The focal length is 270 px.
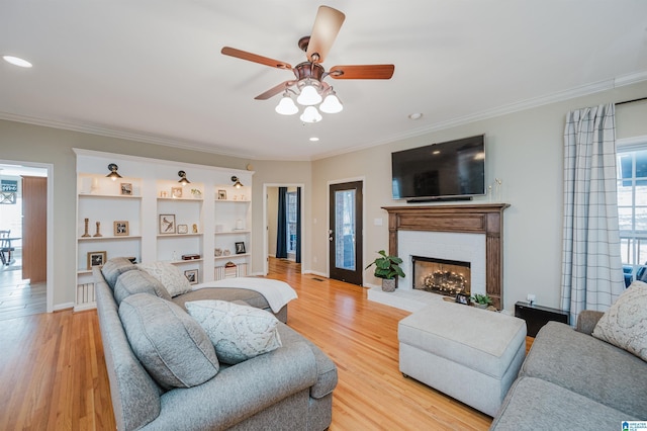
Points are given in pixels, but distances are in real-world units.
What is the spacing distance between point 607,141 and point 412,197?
2136 millimetres

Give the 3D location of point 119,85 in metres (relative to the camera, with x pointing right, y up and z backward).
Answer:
(-2.09, 1.33, -2.81)

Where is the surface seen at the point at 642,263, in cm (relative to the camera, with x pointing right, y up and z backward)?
(324, -49, -278)

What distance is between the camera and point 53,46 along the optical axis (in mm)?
2178

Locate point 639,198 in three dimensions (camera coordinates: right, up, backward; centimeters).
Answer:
(322, 17, -279)

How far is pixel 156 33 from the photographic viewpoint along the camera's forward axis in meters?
2.05

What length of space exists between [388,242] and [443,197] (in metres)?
1.22

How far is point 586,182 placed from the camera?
2.83m

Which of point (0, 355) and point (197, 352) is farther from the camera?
point (0, 355)

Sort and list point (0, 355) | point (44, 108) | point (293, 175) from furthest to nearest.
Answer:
point (293, 175), point (44, 108), point (0, 355)

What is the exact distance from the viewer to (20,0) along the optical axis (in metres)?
1.73

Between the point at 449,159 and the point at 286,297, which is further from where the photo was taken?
the point at 449,159

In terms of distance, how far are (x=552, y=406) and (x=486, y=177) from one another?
292 centimetres

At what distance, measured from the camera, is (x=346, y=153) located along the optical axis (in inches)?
217

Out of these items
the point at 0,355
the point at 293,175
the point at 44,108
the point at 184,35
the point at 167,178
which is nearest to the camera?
the point at 184,35

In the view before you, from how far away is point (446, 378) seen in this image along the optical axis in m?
1.99

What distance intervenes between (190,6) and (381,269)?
3785 mm

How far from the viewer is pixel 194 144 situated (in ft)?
16.5

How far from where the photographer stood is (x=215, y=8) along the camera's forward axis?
1802 mm

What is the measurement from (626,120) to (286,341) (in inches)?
150

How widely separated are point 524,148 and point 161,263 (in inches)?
175

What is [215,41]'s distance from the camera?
2.15 meters
